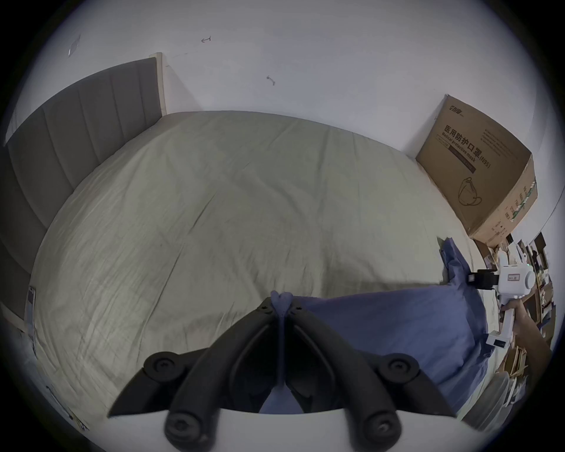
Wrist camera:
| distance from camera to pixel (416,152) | 75.0 cm |
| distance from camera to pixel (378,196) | 37.8 cm |
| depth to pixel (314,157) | 43.7 cm |
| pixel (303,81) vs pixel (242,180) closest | pixel (242,180) |
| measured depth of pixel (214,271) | 20.7 cm |
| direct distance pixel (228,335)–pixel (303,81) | 88.1 cm |
